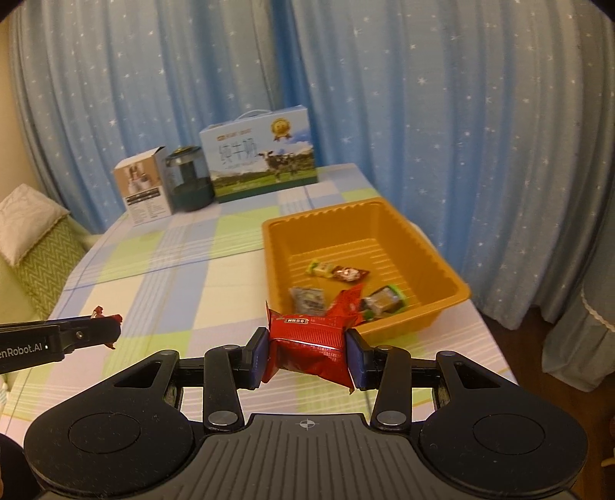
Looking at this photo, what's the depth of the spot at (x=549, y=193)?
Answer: 71.0 cm.
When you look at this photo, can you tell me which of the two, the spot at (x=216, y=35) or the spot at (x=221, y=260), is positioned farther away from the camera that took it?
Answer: The spot at (x=216, y=35).
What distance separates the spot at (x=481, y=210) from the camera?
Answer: 95.0 cm.
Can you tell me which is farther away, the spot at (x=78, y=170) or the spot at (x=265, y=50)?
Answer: The spot at (x=78, y=170).
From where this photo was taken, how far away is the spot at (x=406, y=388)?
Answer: 6.8 cm.
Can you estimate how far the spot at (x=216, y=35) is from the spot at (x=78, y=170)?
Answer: 101.8 cm.
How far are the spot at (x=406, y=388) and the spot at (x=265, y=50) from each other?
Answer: 89.5 cm.
